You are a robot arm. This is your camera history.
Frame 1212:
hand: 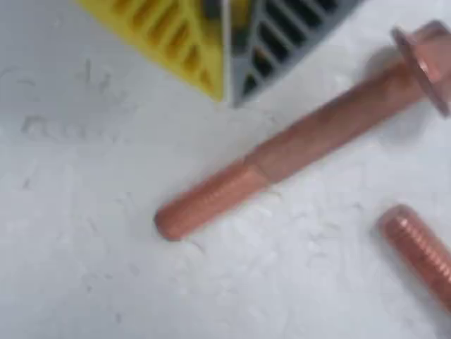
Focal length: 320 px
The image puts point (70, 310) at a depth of 146 millimeters.
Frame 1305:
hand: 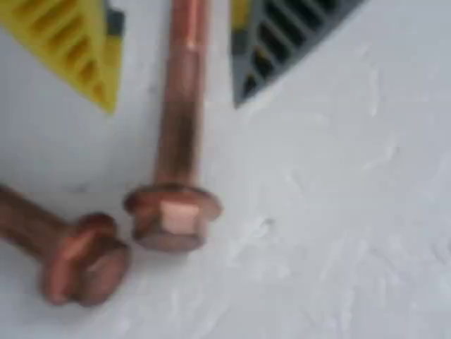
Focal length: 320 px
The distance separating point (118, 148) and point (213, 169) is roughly 45 millimeters.
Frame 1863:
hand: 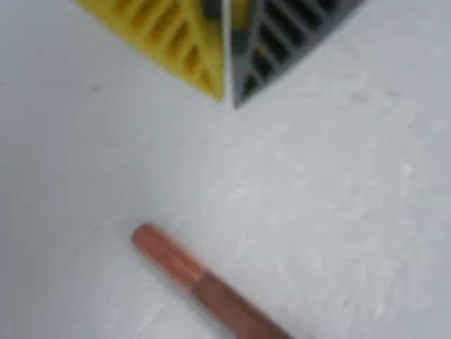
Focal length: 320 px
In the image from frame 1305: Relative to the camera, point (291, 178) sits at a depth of 157 millimeters.
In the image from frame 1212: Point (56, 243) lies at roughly 154 millimeters from the camera.
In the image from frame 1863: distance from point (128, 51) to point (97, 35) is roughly 18 millimeters
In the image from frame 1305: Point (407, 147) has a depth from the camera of 158 millimeters.
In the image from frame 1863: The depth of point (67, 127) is 179 millimeters.
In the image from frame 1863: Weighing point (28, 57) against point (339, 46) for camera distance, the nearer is point (28, 57).
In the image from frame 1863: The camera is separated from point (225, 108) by 199 millimeters.
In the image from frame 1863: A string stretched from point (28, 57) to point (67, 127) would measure 41 millimeters.
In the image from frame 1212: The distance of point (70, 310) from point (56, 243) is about 31 millimeters.
